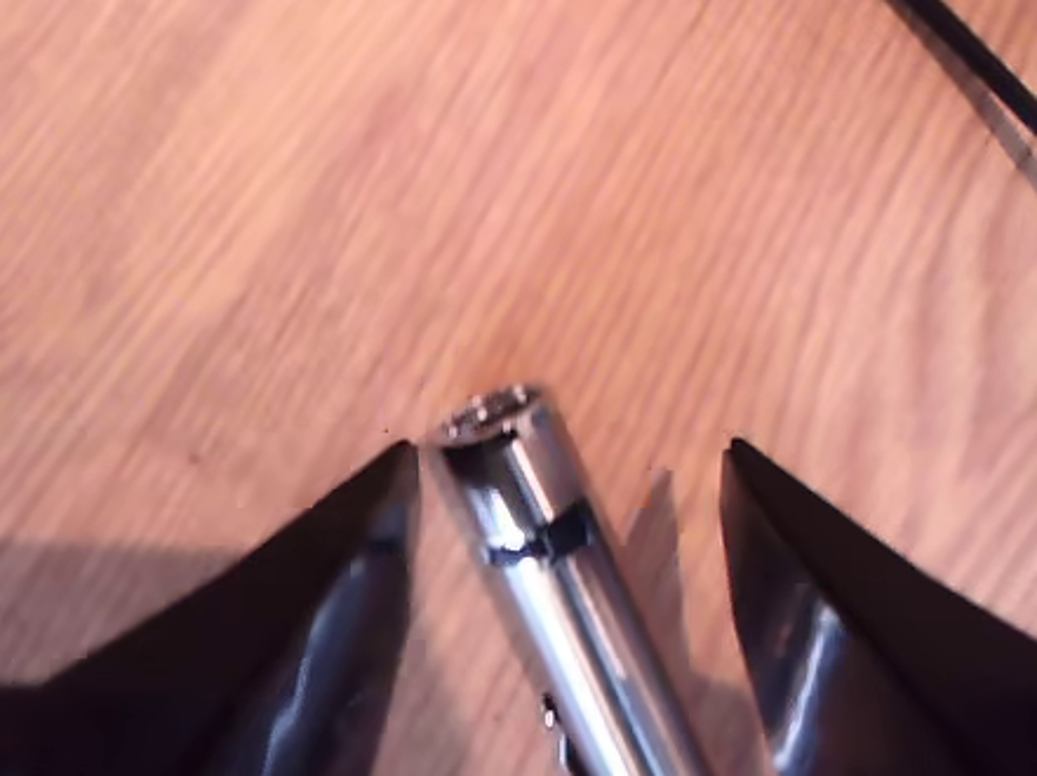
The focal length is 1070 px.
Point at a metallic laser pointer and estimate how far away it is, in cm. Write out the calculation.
Pixel: (504, 455)
Endpoints: (516, 636), (626, 590)
Apparent size = √((626 - 516)² + (636 - 590)²) = 119 px
Actual size ≈ 1.6 cm
Depth = focal length · actual size / apparent size = 1070 · 1.6 / 119 = 14.4 cm
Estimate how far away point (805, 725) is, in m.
0.102
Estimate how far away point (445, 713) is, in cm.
14.6
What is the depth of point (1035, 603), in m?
0.185
